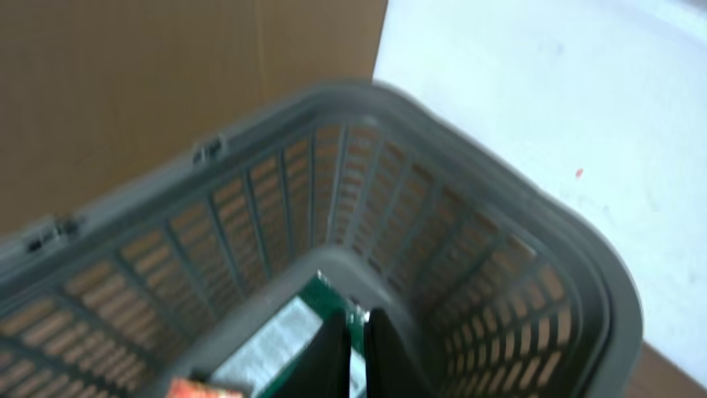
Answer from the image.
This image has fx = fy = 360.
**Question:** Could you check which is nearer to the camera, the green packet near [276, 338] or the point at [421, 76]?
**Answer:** The green packet near [276, 338] is closer.

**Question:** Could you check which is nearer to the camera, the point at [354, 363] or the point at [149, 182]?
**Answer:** The point at [149, 182] is closer.

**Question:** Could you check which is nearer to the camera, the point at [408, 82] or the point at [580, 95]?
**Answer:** The point at [580, 95] is closer.

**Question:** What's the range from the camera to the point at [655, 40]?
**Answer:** About 343 mm from the camera.

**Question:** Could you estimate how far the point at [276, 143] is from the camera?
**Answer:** It's 301 mm away.

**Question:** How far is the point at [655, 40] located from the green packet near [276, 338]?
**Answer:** ~502 mm

